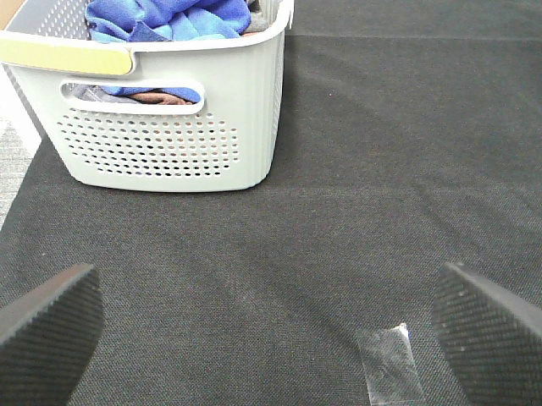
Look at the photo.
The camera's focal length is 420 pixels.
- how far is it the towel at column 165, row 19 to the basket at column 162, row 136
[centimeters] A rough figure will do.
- 24 cm
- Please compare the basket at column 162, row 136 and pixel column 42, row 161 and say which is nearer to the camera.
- The basket at column 162, row 136
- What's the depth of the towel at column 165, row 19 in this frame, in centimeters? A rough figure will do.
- 55 cm
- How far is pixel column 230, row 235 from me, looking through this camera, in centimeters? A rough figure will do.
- 43 cm
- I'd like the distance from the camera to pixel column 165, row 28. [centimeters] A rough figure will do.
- 56 cm
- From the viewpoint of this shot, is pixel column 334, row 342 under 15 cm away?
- No
